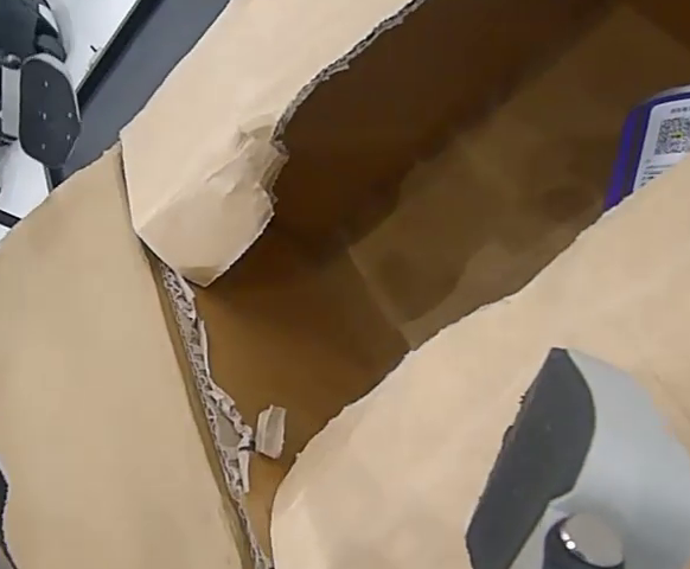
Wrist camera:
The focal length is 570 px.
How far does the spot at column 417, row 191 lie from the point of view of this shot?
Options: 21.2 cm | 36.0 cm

36.0 cm

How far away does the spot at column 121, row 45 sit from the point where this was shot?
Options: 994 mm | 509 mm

994 mm

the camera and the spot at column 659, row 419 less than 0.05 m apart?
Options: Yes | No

No

